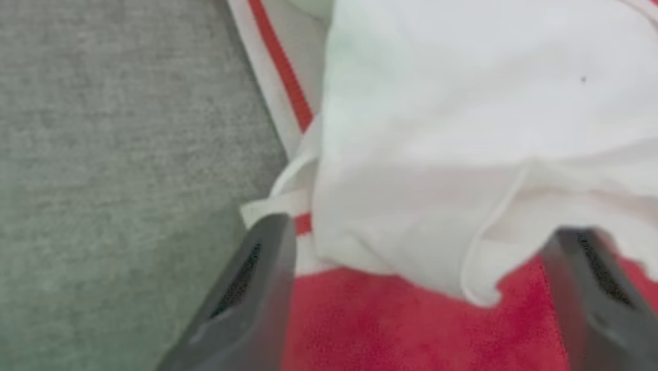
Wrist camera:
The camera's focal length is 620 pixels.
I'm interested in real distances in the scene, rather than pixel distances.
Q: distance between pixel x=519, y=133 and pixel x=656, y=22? Close to 5.8 cm.
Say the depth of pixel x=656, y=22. That's 13.8 cm.
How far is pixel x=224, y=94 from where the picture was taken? That's 12.0 cm.
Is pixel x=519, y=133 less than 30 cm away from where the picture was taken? Yes
